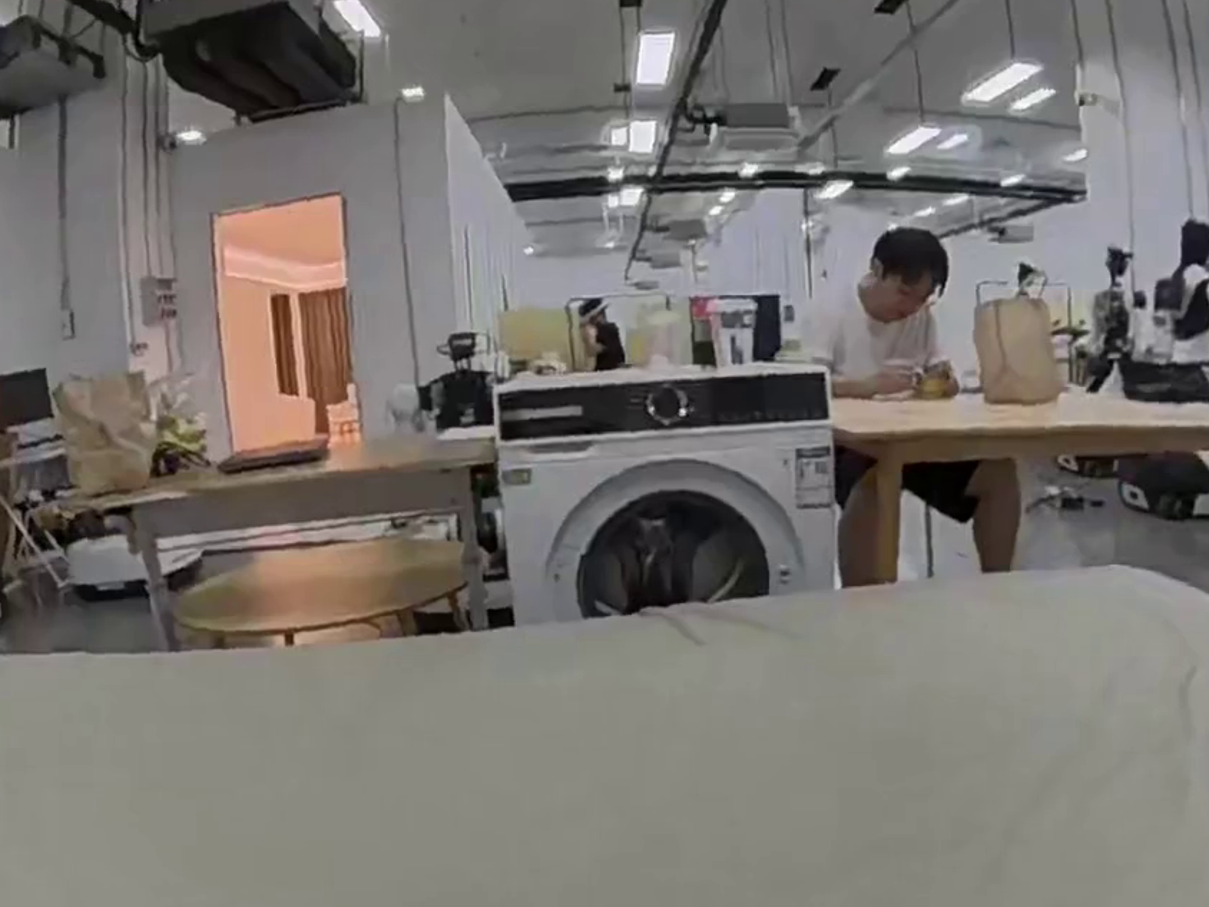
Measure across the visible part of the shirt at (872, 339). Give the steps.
True size: about 34.4 cm
Edges: (818, 326), (936, 355)
Apparent size = sqrt((936 - 818)^2 + (355 - 326)^2) = 122 px
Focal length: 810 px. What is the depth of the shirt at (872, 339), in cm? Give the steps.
Depth = focal length * true size / apparent size = 810 * 34.4 / 122 = 228.4 cm
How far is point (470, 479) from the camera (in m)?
1.551
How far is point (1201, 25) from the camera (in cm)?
467.2
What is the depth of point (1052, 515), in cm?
400.8
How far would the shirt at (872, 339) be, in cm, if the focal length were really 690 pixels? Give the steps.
Depth = focal length * true size / apparent size = 690 * 34.4 / 122 = 194.6 cm
